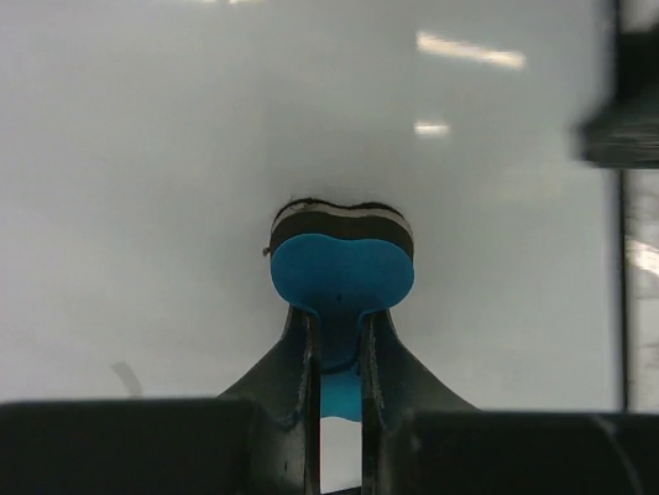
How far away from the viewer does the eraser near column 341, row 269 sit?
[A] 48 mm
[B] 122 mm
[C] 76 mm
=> [B] 122 mm
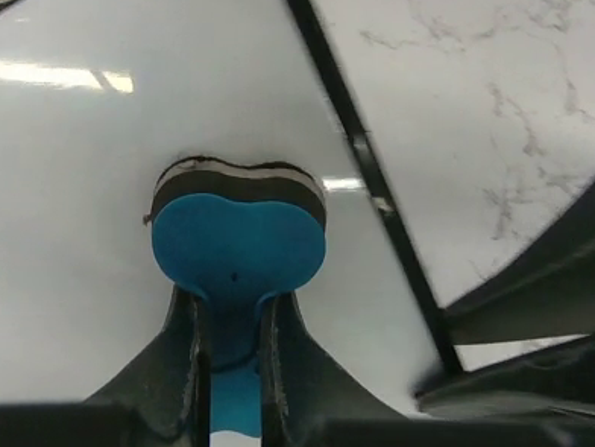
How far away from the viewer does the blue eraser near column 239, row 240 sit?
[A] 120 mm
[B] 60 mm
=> [A] 120 mm
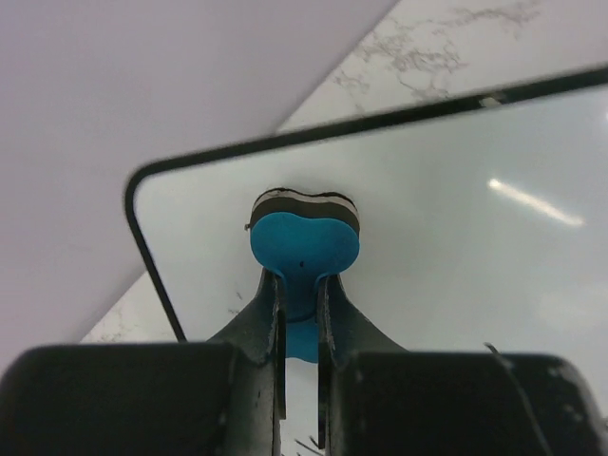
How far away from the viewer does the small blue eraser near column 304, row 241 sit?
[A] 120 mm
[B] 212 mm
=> [A] 120 mm
